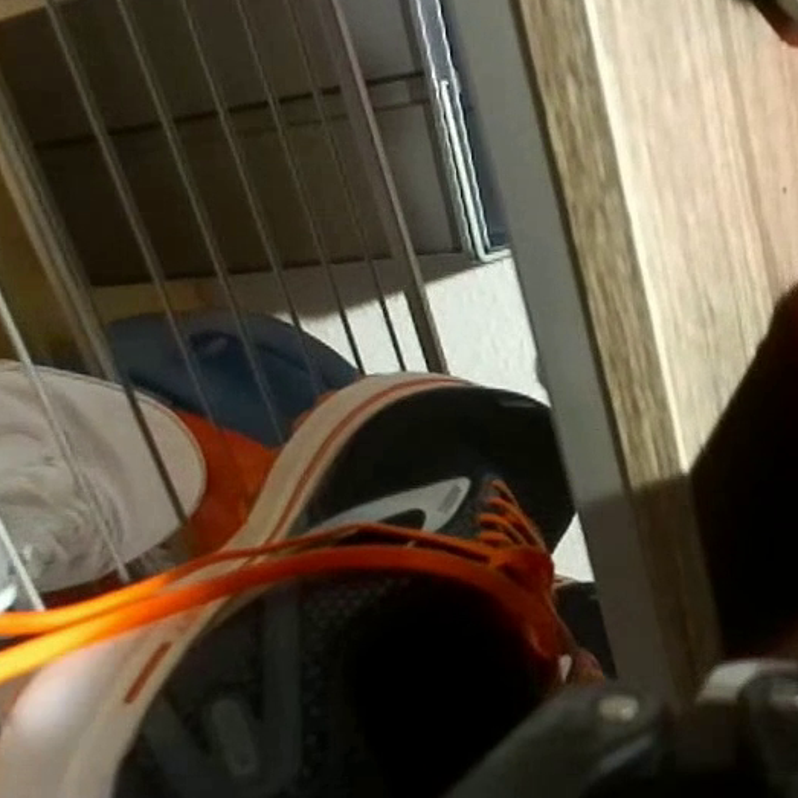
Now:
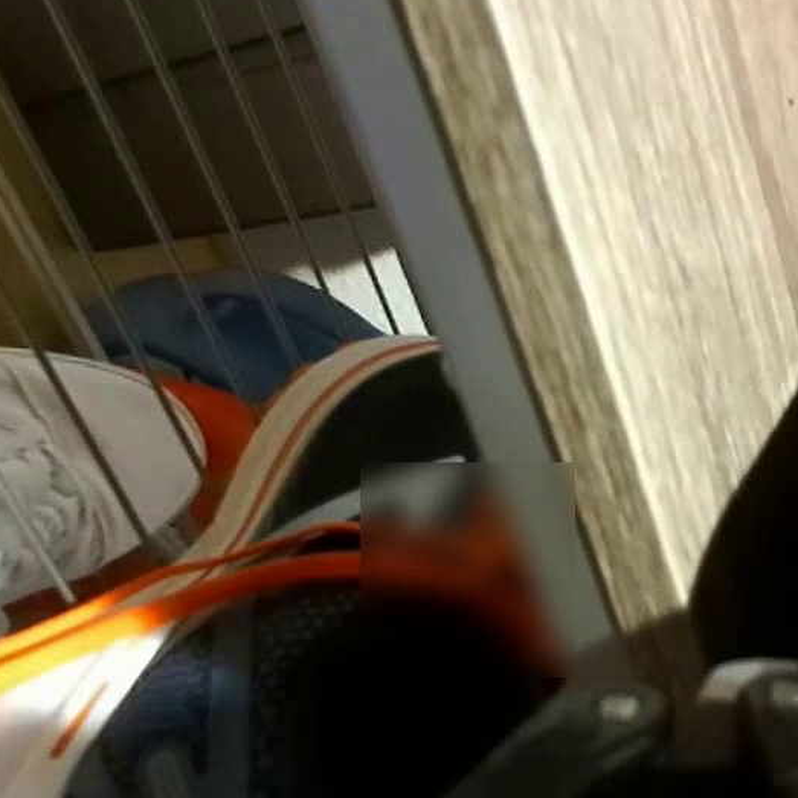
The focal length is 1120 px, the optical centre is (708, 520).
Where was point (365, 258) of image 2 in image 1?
[340, 308]
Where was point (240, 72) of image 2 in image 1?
[237, 133]
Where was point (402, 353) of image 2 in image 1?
[414, 386]
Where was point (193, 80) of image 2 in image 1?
[195, 134]
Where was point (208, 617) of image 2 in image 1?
[258, 594]
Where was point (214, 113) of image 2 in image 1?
[222, 166]
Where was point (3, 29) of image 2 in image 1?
[24, 76]
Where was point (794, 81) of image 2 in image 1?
[786, 174]
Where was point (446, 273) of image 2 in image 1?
[549, 297]
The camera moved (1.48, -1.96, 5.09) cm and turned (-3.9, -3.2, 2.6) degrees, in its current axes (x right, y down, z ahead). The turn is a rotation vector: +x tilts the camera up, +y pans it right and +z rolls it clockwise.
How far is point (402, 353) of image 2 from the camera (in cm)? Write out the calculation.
Match in image 1: (414, 386)
Lens distortion: small
Corrected for the turn = (414, 386) rotated by (3.9, 3.2, -2.6) degrees = (470, 322)
Shift in x = 470 − 402 = 68 px
Pixels from centre = 470 − 708 = -238 px
Depth = (focal length × move right − pixels from centre × move ahead) ÷ shift = (1120 × 1.48 − (-238) × 5.09) ÷ 68 = (1657.6 − (-1211.42)) ÷ 68 = 2869.02 ÷ 68 = 42.2 cm
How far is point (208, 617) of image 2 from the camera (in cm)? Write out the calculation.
Match in image 1: (258, 594)
Lens distortion: small
Corrected for the turn = (258, 594) rotated by (3.9, 3.2, -2.6) degrees = (332, 535)
Shift in x = 332 − 208 = 124 px
Pixels from centre = 332 − 708 = -376 px
Depth = (focal length × move right − pixels from centre × move ahead) ÷ shift = (1120 × 1.48 − (-376) × 5.09) ÷ 124 = (1657.6 − (-1913.84)) ÷ 124 = 3571.44 ÷ 124 = 28.8 cm
